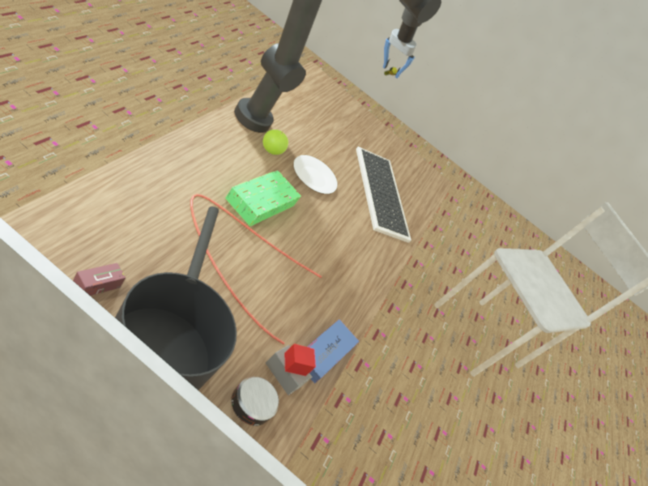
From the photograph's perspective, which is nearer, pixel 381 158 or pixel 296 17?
pixel 296 17

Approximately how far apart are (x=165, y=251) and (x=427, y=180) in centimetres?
110.4

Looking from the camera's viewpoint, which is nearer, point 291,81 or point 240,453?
point 240,453

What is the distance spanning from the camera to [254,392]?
1.053 meters

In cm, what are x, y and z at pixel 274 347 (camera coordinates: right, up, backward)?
(-10.1, -21.6, -118.9)

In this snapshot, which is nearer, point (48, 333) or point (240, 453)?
point (240, 453)

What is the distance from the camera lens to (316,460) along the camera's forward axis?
1.989 metres

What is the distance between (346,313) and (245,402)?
1.341ft

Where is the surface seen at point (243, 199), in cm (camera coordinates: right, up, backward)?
(-19.0, 10.2, -135.8)

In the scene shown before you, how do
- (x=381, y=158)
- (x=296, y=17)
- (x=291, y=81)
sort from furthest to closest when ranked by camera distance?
(x=381, y=158)
(x=291, y=81)
(x=296, y=17)

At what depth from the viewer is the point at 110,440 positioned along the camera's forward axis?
0.814 meters

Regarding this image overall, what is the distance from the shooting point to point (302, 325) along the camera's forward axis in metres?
1.270

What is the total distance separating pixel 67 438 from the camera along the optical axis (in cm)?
86.3

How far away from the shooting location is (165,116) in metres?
2.694

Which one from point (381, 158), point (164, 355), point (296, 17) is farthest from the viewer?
point (381, 158)

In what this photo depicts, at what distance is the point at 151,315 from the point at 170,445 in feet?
1.187

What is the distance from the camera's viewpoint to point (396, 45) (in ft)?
5.951

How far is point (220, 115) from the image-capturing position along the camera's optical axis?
158.9cm

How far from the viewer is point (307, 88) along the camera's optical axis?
77.02 inches

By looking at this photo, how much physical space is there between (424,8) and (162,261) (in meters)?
1.036

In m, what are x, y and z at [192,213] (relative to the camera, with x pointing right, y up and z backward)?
(-0.295, 0.066, -1.292)

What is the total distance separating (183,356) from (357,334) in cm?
44.4

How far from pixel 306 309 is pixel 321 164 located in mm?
538
